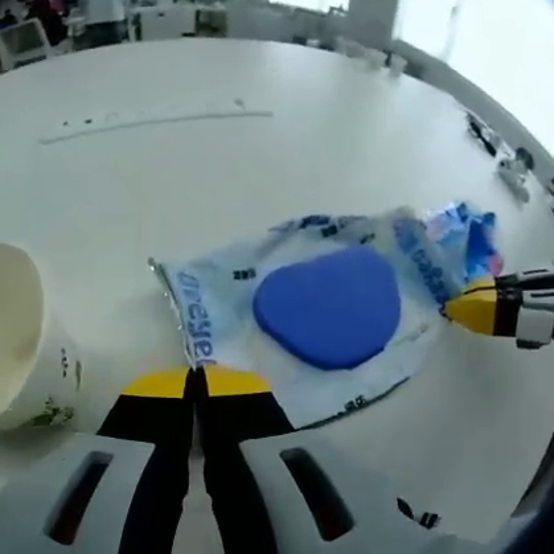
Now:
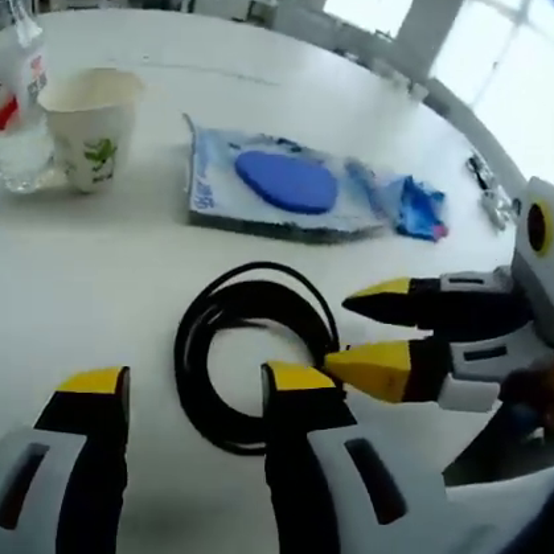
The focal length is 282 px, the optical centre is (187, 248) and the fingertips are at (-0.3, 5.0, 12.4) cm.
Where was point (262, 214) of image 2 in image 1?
[310, 400]
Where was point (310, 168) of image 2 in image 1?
[356, 263]
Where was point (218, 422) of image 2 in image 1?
out of view
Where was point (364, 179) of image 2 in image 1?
[421, 248]
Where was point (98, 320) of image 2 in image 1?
out of view
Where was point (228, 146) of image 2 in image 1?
[233, 279]
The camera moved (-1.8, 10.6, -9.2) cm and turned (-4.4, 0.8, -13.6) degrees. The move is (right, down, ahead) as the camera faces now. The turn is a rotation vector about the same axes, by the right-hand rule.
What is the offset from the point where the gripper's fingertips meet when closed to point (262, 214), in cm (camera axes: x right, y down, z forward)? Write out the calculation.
Same point in image 1: (310, 400)
Lens distortion: too large to triangulate
Depth ≈ 21.3 cm
Right of the camera ≈ 5.9 cm
Down from the camera ≈ -2.6 cm
Offset = (right, down, depth) - fingertips = (5.9, -2.6, 21.3) - (-0.3, 5.0, 12.4) = (6.2, -7.6, 8.9) cm
Between the fingers? no
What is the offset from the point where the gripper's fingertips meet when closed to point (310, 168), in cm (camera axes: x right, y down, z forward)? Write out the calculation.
Same point in image 1: (356, 263)
Lens distortion: too large to triangulate
Depth ≈ 25.9 cm
Right of the camera ≈ 12.5 cm
Down from the camera ≈ -8.2 cm
Offset = (right, down, depth) - fingertips = (12.5, -8.2, 25.9) - (-0.3, 5.0, 12.4) = (12.8, -13.2, 13.5) cm
Between the fingers? no
